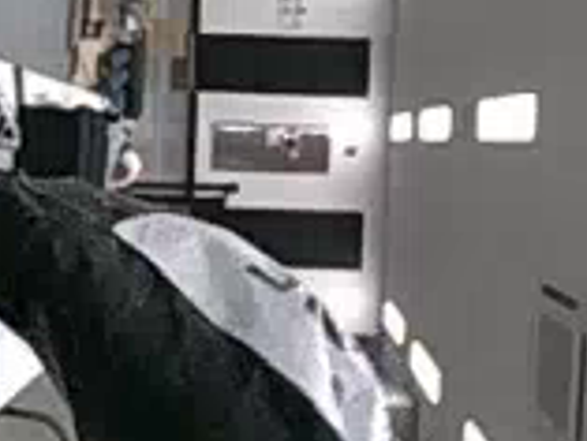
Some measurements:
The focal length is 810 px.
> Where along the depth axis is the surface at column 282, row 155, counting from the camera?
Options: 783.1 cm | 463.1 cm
783.1 cm
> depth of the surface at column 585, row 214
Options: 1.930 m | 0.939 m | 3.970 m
3.970 m
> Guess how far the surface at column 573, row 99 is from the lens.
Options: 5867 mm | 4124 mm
4124 mm
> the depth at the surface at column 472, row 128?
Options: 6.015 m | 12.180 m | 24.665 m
6.015 m
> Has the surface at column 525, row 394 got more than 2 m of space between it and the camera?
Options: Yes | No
Yes
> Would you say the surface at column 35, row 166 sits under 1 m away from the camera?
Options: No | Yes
No
